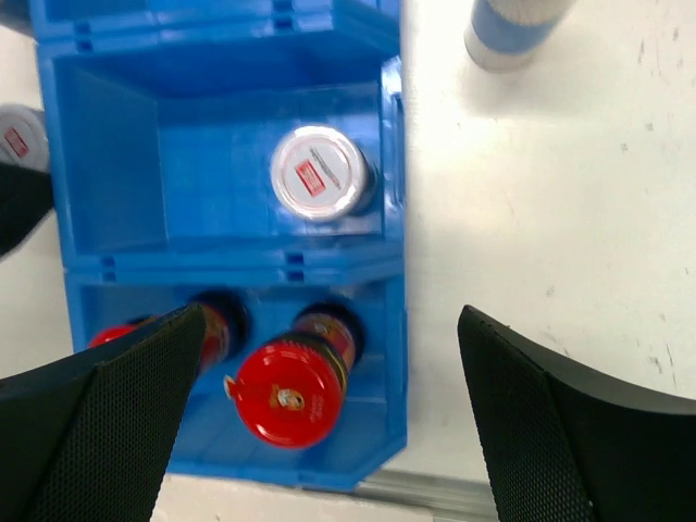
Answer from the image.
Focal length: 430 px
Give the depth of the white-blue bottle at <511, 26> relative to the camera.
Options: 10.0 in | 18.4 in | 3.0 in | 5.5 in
10.0 in

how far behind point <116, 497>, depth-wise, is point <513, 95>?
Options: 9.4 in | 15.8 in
9.4 in

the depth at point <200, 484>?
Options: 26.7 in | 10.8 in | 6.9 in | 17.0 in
17.0 in

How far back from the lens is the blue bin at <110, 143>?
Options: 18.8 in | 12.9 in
12.9 in

